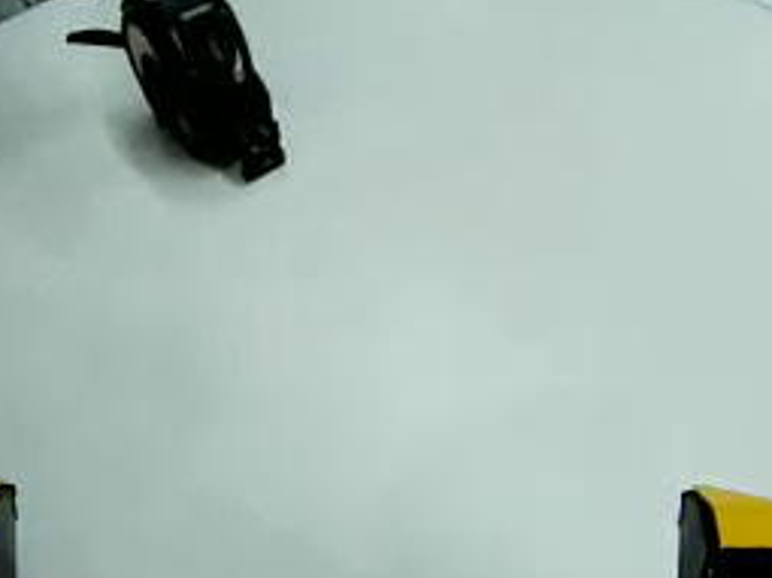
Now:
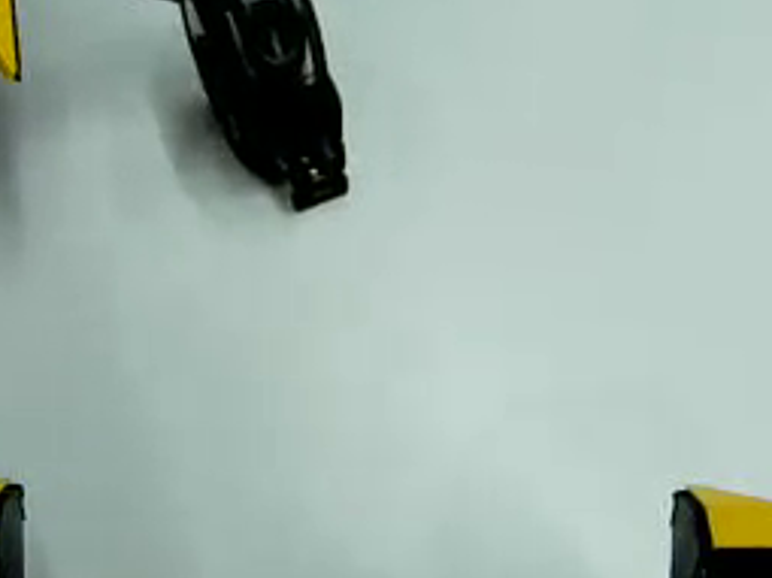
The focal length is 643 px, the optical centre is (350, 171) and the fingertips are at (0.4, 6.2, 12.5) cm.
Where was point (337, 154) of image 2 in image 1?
[272, 131]
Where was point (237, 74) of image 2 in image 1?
[181, 76]
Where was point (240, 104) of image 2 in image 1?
[185, 102]
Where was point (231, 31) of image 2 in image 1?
[175, 43]
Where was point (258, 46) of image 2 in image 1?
[199, 50]
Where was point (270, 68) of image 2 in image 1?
[210, 65]
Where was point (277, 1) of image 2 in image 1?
[209, 15]
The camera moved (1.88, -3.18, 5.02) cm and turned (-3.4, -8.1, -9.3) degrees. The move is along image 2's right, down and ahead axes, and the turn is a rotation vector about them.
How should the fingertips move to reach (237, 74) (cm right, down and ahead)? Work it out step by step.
Same point in image 1: (181, 76)
Lens distortion: small
With the camera's turn undone = (181, 76) rotated by (3.4, 8.1, 9.3) degrees = (294, 21)
Disparity in x = 294 - 237 = 57 px
Pixels from centre = 294 - 350 = -56 px
Depth = (focal length × move right - pixels from centre × move ahead) / disparity = (643 × 1.88 - (-56) × 5.02) / 57 = (1208.84 - (-281.12)) / 57 = 1489.96 / 57 = 26.1 cm
Right of the camera = (x - centre x) × depth / focal length = (237 - 350) × 26.1 / 643 = -4.6 cm
Down from the camera = (y - centre y) × depth / focal length = (74 - 171) × 26.1 / 643 = -3.9 cm
From the fingertips = (right, down, depth) - fingertips = (-4.6, -3.9, 26.1) - (0.4, 6.2, 12.5) = (-5.0, -10.1, 13.6) cm
Would the fingertips close on that exact spot? no
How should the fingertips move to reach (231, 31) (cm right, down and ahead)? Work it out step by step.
Same point in image 1: (175, 43)
Lens distortion: small
With the camera's turn undone = (175, 43) rotated by (3.4, 8.1, 9.3) degrees = (293, -12)
Disparity in x = 293 - 231 = 62 px
Pixels from centre = 293 - 350 = -57 px
Depth = (focal length × move right - pixels from centre × move ahead) / disparity = (643 × 1.88 - (-57) × 5.02) / 62 = (1208.84 - (-286.14)) / 62 = 1494.98 / 62 = 24.1 cm
Right of the camera ≈ -4.6 cm
Down from the camera ≈ -5.4 cm
From the fingertips = (right, down, depth) - fingertips = (-4.6, -5.4, 24.1) - (0.4, 6.2, 12.5) = (-5.0, -11.6, 11.6) cm
Would the fingertips close on that exact spot? no
